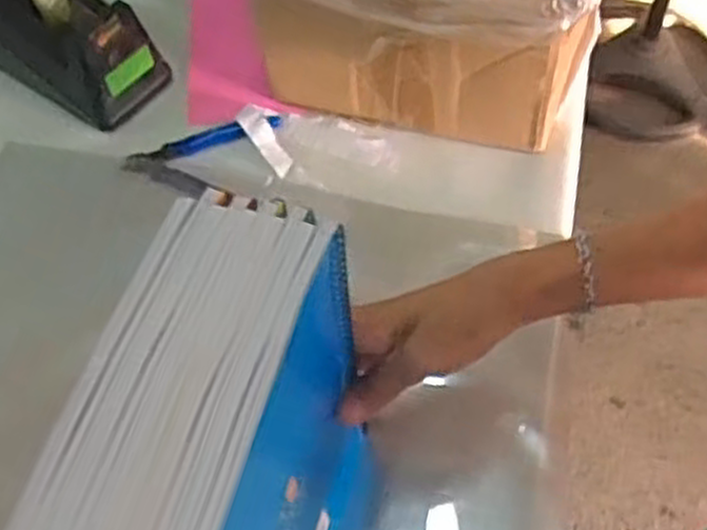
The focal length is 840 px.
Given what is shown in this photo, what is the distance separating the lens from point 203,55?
0.705m

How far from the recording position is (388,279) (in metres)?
0.675

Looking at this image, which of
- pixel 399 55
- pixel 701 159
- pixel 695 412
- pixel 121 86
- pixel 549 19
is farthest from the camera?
pixel 701 159

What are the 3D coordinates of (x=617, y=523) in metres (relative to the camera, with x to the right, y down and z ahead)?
(0.394, 0.381, 1.266)

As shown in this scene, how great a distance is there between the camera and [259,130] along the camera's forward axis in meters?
0.661

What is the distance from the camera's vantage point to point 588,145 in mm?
1512

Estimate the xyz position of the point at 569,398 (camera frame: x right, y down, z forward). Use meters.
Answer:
(0.346, 0.212, 1.347)

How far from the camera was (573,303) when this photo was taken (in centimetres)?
44.4

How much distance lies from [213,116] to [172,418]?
396 mm

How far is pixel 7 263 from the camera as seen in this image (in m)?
0.644

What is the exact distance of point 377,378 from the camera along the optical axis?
45.2 cm

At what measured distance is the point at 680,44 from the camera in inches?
64.13

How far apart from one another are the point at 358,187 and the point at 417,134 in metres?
0.068

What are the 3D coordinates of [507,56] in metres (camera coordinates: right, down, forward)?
(0.104, -0.142, 0.554)

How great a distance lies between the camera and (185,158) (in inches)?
25.67

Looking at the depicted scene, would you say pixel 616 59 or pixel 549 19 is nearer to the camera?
pixel 549 19

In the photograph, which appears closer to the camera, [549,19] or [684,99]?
[549,19]

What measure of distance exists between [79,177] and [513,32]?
1.148ft

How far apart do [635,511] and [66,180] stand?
986mm

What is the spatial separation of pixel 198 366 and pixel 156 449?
3.3 cm

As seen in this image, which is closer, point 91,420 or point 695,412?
point 91,420

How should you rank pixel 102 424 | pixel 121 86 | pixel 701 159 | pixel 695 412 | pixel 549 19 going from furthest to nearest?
pixel 701 159 > pixel 695 412 > pixel 121 86 > pixel 549 19 > pixel 102 424

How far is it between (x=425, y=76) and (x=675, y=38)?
4.047ft
